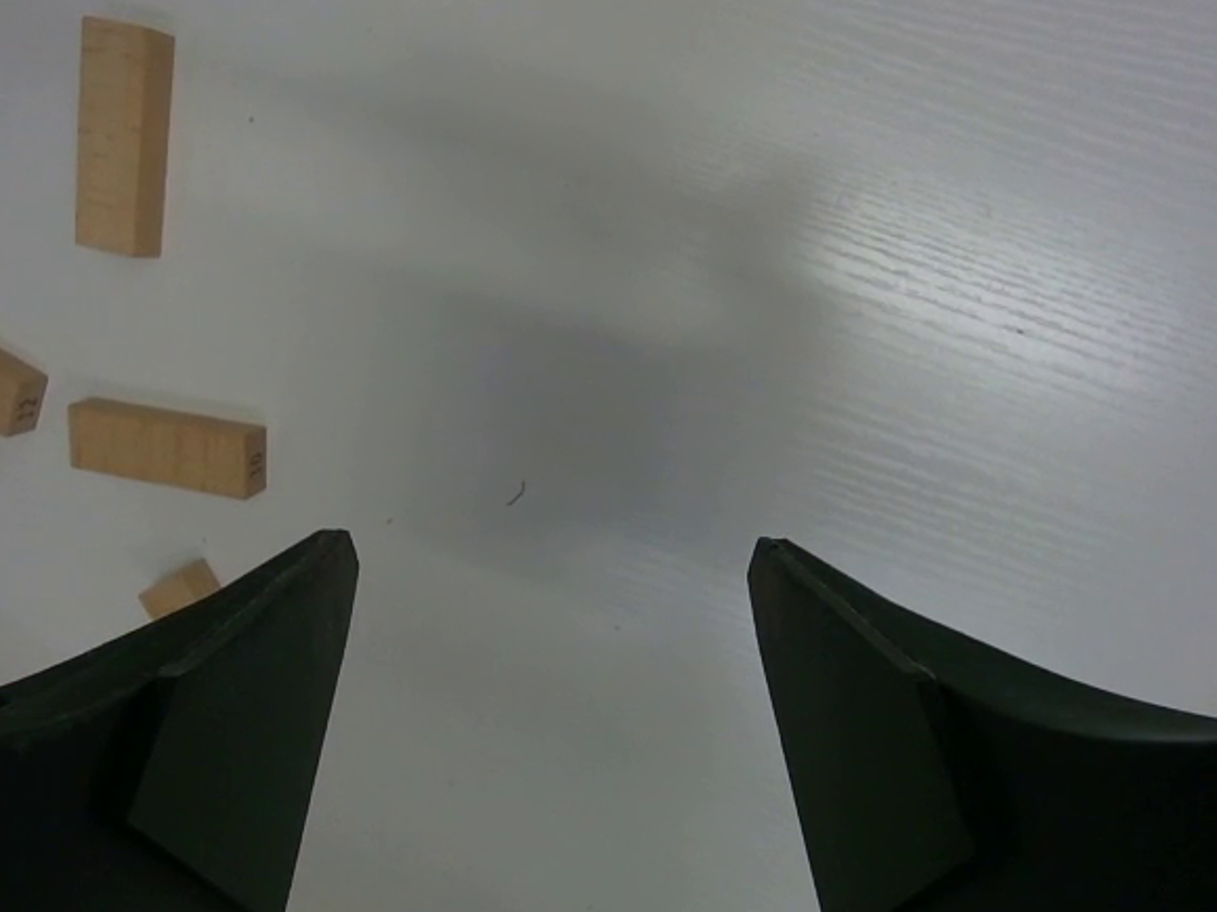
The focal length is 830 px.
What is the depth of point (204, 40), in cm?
27.2
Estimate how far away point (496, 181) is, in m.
0.260
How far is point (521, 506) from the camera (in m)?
0.284
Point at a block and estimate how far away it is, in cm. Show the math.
Position in the image: (129, 57)
Edge pixels: (119, 252), (129, 23)
Span in the image = sqrt((129 - 119)^2 + (252 - 23)^2) = 229 px
Physical span: about 7.3 cm
Depth = focal length * physical span / span in the image = 830 * 7.3 / 229 = 26.5 cm
